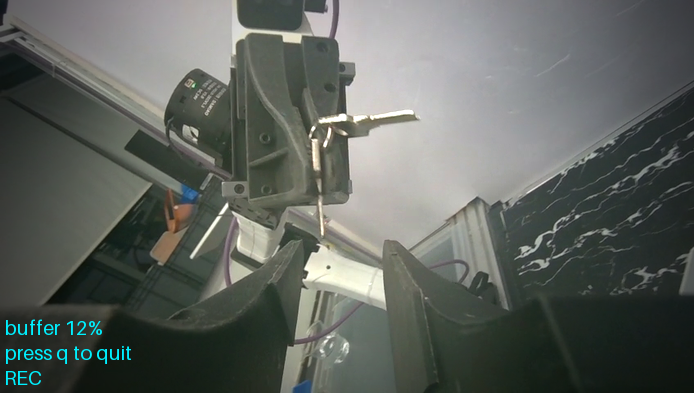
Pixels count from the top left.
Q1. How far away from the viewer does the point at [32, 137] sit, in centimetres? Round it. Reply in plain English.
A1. It's 267 cm away.

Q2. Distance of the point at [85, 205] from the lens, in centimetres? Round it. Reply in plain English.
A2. Estimated at 263 cm.

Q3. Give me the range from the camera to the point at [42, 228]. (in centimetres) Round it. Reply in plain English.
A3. 242 cm, roughly.

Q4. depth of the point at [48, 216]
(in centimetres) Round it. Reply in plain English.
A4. It's 247 cm away.

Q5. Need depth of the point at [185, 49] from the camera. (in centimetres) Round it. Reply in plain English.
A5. Depth: 63 cm.

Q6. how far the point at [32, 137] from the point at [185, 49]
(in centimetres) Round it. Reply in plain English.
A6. 293 cm or so.

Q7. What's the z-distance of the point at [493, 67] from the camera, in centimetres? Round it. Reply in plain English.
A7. It's 60 cm away.

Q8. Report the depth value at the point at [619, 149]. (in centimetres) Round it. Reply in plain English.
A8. Roughly 56 cm.

